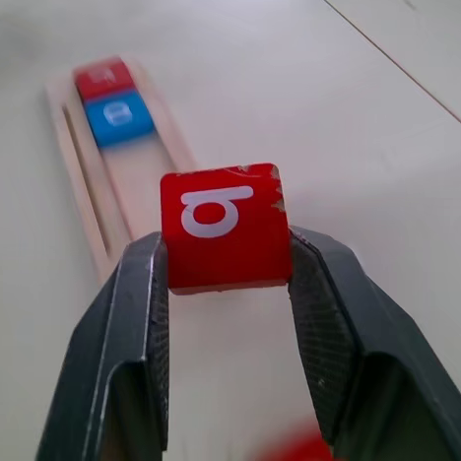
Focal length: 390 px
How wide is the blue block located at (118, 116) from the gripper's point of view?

About 3.3 cm

